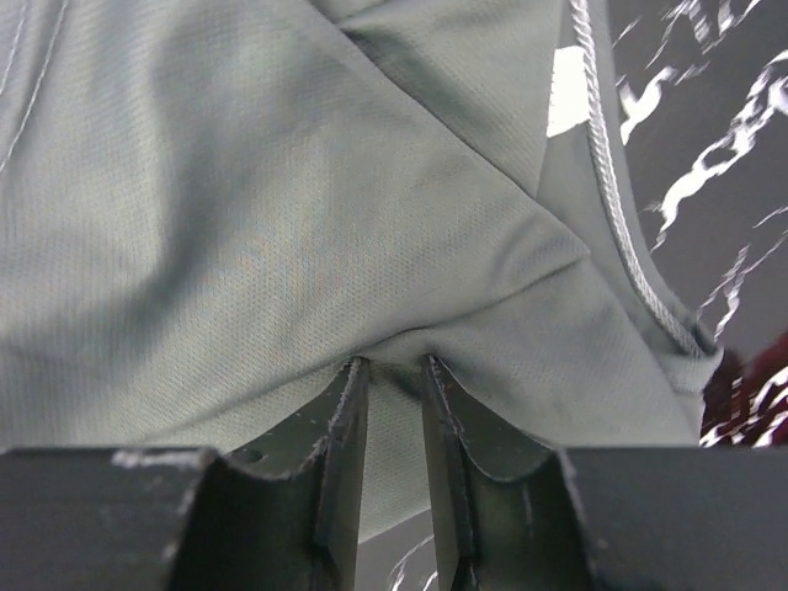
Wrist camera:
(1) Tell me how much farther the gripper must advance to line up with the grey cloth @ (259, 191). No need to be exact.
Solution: 1 in
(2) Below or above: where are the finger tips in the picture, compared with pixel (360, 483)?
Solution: above
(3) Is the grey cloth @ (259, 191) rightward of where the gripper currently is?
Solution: no
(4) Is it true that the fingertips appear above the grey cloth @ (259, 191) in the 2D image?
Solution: no
